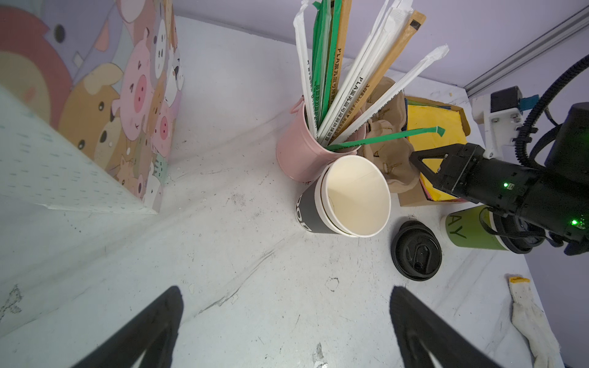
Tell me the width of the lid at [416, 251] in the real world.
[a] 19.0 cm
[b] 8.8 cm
b
